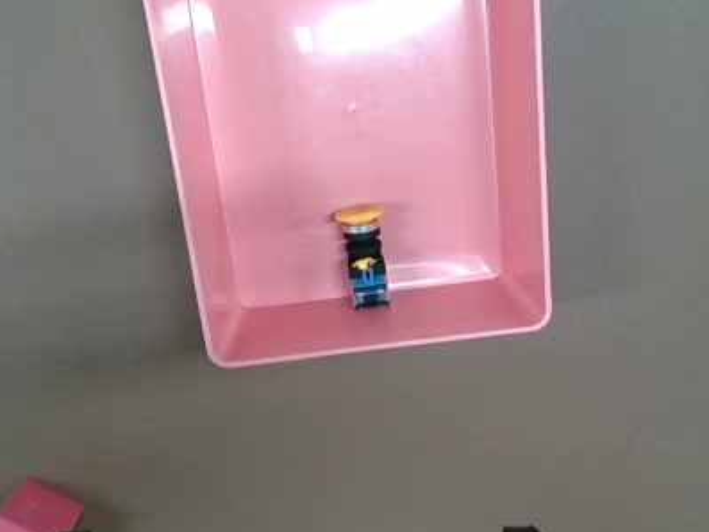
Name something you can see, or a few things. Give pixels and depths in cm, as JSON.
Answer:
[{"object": "tray", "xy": [197, 229], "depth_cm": 47.4}, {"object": "button", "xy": [365, 257], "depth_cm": 53.1}]

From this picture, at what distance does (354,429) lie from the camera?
1.997 feet

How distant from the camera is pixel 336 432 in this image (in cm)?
60.9

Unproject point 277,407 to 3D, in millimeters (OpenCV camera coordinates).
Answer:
(-67, 124, 601)

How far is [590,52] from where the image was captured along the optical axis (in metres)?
0.53

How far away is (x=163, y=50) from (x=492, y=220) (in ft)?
0.93

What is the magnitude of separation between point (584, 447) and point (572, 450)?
0.01 metres

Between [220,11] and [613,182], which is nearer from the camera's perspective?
[220,11]

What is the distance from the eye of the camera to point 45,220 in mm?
550

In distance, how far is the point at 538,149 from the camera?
45.7 cm

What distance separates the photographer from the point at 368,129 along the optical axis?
54.2 cm

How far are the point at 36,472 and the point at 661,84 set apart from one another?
0.62 metres

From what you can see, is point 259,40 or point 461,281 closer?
point 259,40

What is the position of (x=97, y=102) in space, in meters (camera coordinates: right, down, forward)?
(-0.197, -0.125, 0.529)

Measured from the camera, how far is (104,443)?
1.977ft

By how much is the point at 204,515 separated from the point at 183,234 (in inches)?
10.36

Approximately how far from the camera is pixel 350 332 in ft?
1.67
